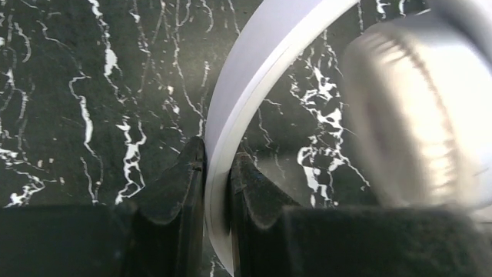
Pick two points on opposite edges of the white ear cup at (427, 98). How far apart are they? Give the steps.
Actual span ~ 6.3 cm
Opposite edges: (405, 18), (457, 205)
Span in pixels = sqrt((457 - 405)**2 + (205 - 18)**2) = 194 px
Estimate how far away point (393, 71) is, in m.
0.102
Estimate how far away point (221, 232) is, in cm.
12.0
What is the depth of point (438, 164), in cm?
9.9
